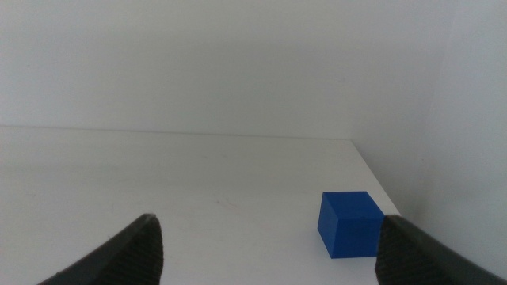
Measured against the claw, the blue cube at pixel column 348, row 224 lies right.
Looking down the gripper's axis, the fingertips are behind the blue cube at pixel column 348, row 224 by 20.6 cm.
